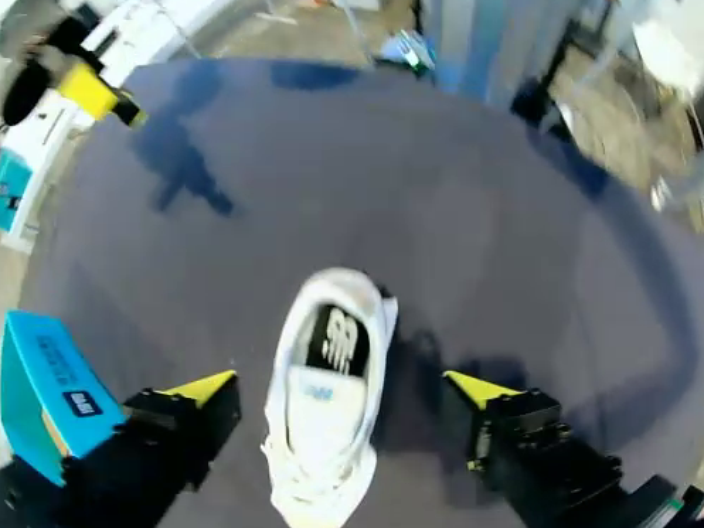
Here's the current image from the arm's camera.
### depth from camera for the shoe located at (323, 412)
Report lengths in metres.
0.217

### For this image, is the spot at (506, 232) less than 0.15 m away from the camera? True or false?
false

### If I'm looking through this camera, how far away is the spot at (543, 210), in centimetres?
31.5

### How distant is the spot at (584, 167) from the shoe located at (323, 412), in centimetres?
45.2

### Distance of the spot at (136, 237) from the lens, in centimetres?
38.7

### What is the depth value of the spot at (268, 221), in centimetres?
35.7

